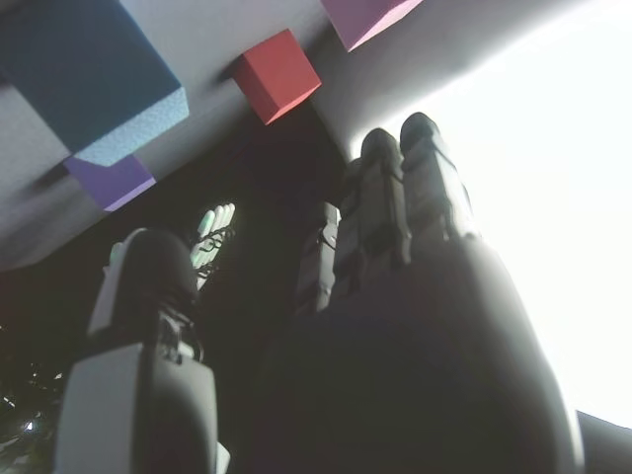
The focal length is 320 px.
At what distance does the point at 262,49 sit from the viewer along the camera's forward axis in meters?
0.325

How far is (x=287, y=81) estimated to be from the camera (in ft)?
1.112
